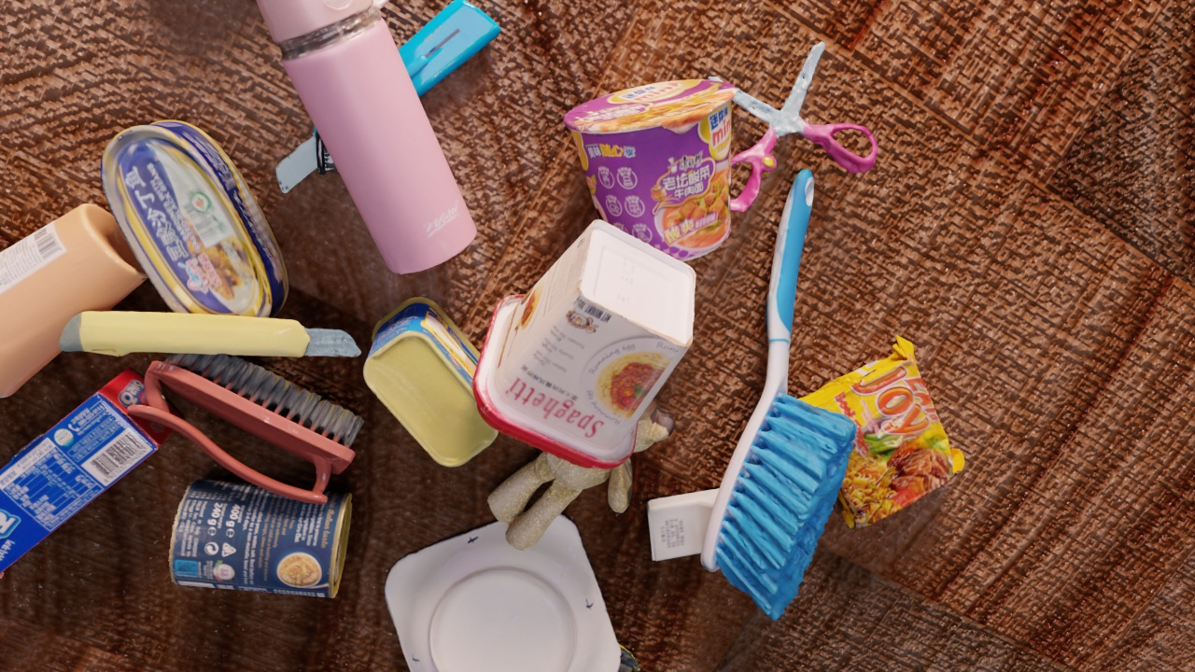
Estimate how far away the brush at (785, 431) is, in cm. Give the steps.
Opposite edges: (808, 170), (714, 569)
True span across the line of sight ≈ 29.7 cm
Span in pixels = sqrt((808 - 714)^2 + (569 - 170)^2) = 410 px
Focal length ≈ 860 px
Depth = focal length * true span / span in pixels = 860 * 29.7 / 410 = 62.3 cm
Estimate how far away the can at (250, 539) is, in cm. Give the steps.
Opposite edges: (172, 529), (345, 548)
True span across the line of sight ≈ 12.5 cm
Span in pixels = sqrt((345 - 172)^2 + (548 - 529)^2) = 174 px
Depth = focal length * true span / span in pixels = 860 * 12.5 / 174 = 61.8 cm
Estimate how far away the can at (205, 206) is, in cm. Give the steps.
Opposite edges: (140, 125), (242, 315)
True span across the line of sight ≈ 14.1 cm
Span in pixels = sqrt((242 - 140)^2 + (315 - 125)^2) = 216 px
Depth = focal length * true span / span in pixels = 860 * 14.1 / 216 = 56.1 cm
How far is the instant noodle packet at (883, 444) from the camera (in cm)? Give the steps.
Opposite edges: (851, 371), (911, 503)
True span across the line of sight ≈ 11.4 cm
Span in pixels = sqrt((911 - 851)^2 + (503 - 371)^2) = 145 px
Depth = focal length * true span / span in pixels = 860 * 11.4 / 145 = 67.6 cm
